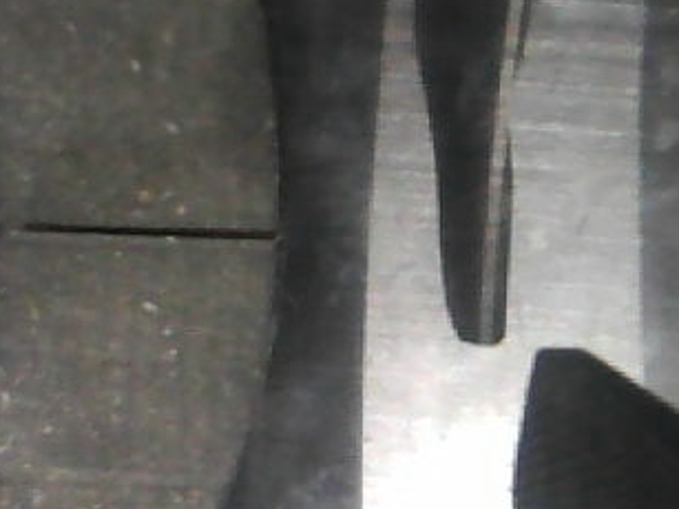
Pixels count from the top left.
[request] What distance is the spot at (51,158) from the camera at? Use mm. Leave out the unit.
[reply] 126
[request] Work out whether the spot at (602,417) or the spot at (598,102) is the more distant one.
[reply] spot at (598,102)
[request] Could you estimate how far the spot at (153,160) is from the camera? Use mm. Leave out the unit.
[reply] 127
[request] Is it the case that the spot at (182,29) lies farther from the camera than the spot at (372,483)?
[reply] No
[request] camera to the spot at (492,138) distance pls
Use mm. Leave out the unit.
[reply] 146
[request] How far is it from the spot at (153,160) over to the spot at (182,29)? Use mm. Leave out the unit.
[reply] 16
